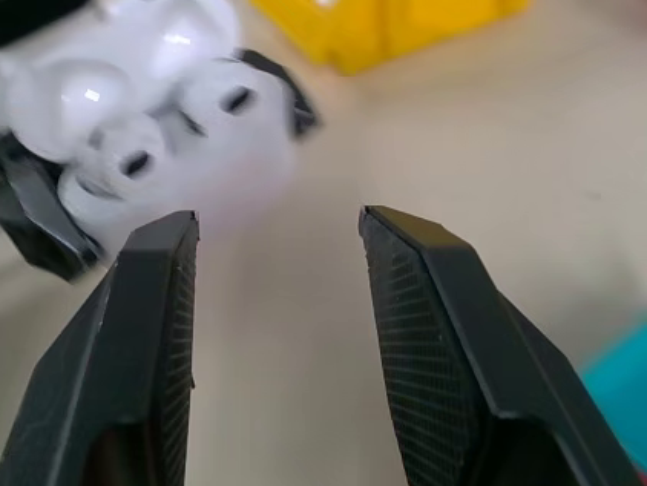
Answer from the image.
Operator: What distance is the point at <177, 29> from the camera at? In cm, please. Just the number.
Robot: 18.0
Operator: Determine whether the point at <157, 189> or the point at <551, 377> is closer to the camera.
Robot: point at <551, 377>
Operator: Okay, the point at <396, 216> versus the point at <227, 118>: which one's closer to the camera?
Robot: point at <396, 216>
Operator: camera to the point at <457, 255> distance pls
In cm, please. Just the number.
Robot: 7.7
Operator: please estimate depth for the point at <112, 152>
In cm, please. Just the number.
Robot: 16.5
